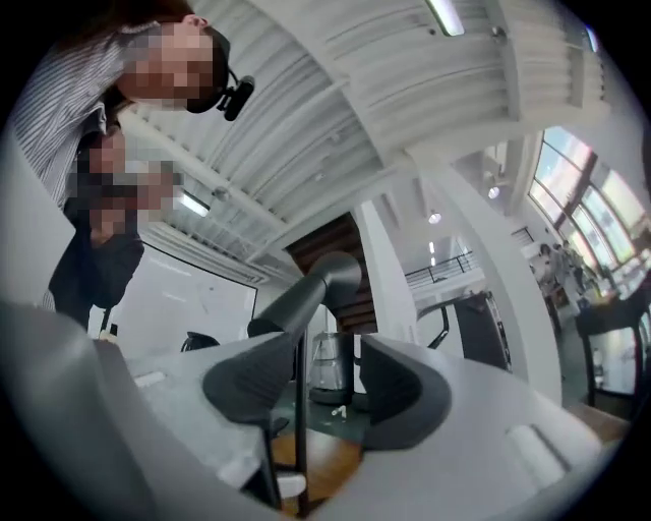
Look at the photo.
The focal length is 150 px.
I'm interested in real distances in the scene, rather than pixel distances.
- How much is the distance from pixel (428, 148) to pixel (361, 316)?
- Roughly 295cm.
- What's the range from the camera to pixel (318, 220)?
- Roughly 201cm.
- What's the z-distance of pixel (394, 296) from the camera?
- Roughly 153cm.
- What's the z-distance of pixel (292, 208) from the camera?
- Roughly 214cm.
